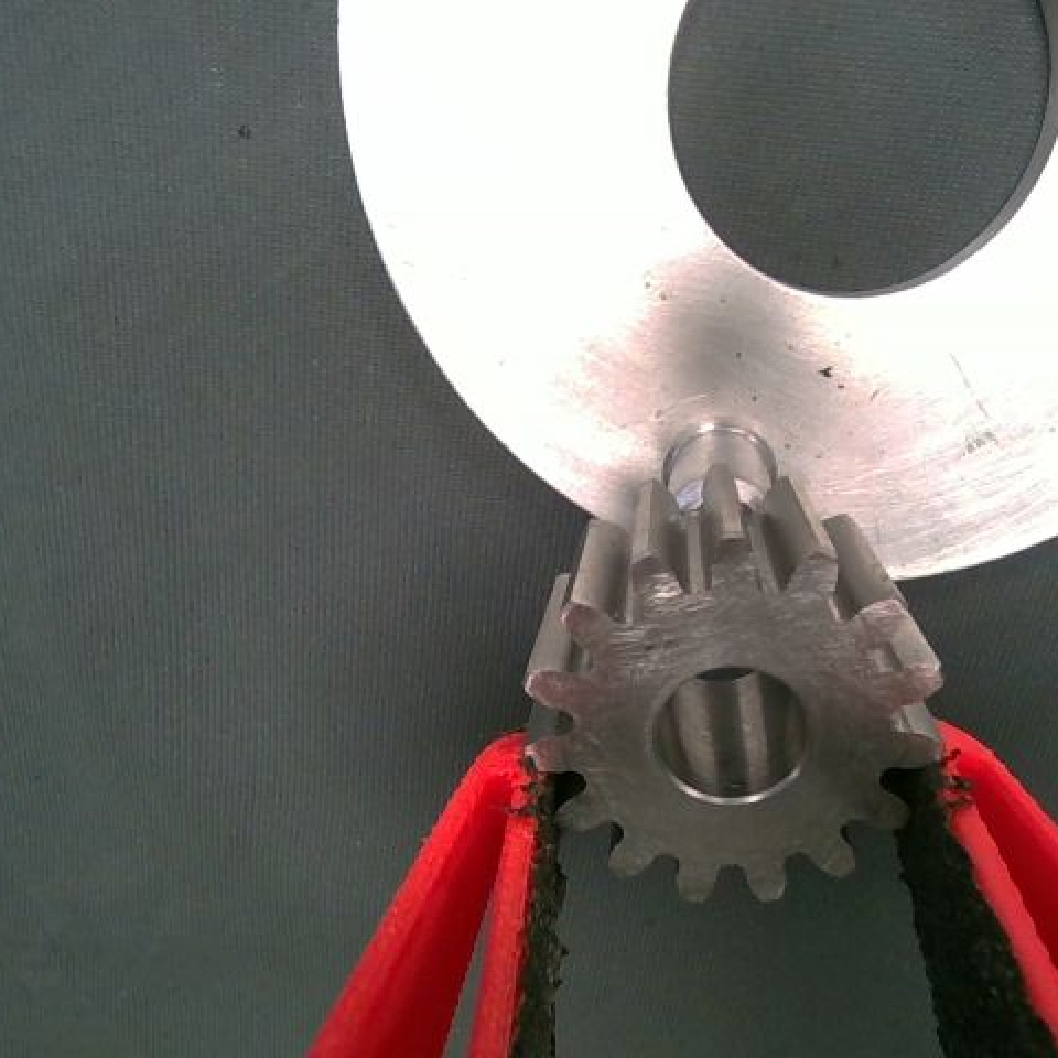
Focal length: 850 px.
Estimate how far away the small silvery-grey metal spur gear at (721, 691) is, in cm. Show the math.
True size ≈ 4.4 cm
Edges: (614, 525), (838, 873)
Size in pixels = √((838 - 614)² + (873 - 525)²) = 414 px
Depth = focal length · true size / size in pixels = 850 · 4.4 / 414 = 9.0 cm
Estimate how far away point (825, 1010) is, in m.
0.176
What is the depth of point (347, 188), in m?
0.122
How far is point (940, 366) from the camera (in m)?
0.120
